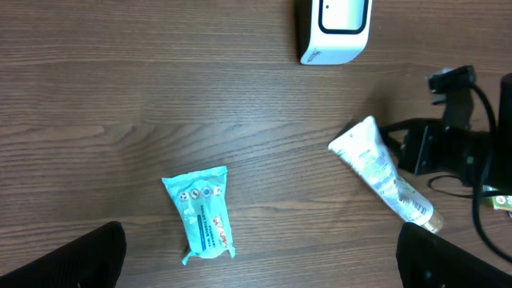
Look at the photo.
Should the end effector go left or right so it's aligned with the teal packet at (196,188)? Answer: left
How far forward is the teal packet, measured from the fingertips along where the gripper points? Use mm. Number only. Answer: 217
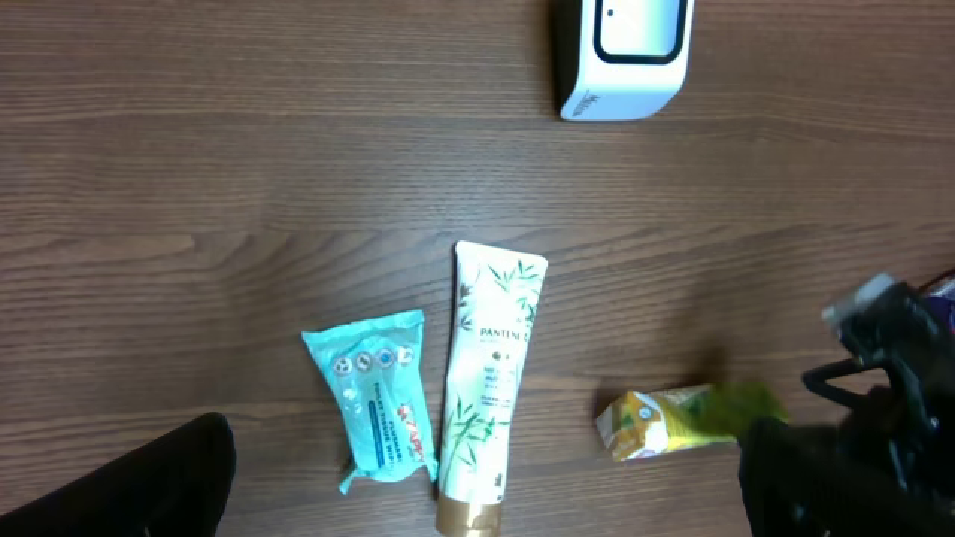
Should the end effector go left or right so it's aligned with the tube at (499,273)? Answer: right
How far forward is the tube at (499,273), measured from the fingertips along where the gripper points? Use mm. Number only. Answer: 264
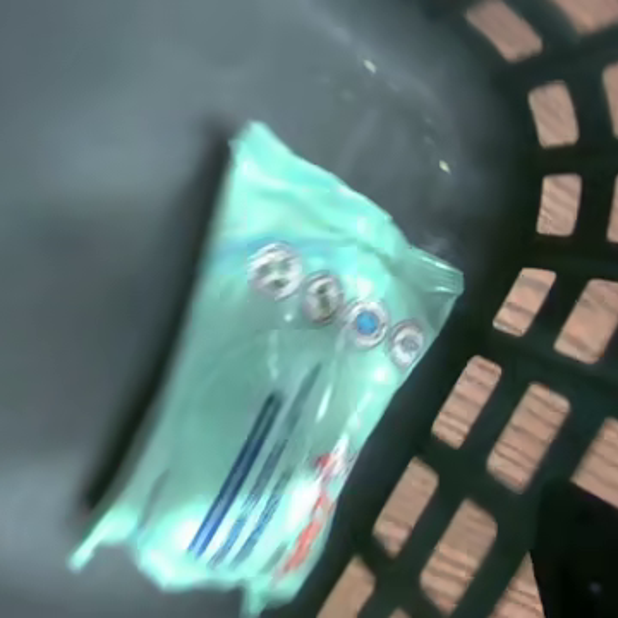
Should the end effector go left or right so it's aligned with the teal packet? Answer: right
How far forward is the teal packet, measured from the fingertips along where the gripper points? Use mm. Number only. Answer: 64
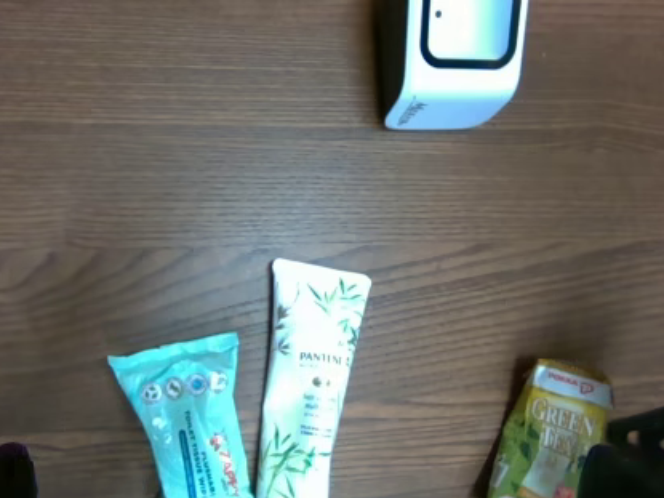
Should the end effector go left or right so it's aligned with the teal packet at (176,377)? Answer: left
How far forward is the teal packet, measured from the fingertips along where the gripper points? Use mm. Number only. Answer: 213
